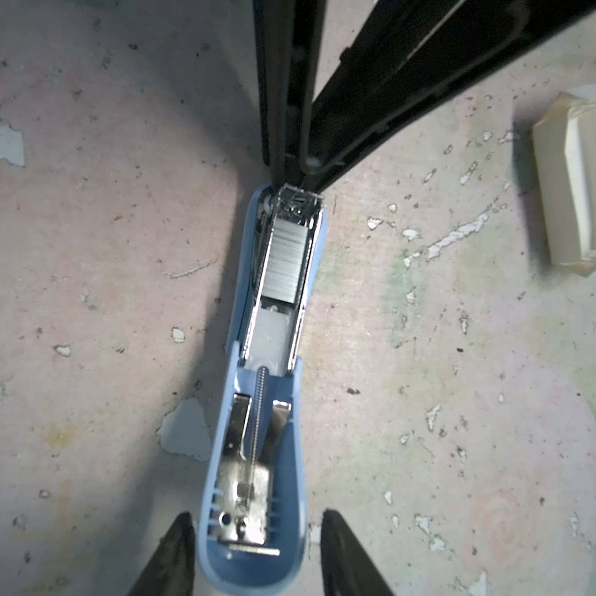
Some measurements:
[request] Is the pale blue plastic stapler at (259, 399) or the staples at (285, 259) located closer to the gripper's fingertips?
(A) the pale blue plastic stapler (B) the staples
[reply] A
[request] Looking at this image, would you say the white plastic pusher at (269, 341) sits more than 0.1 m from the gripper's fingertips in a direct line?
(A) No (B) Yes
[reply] A
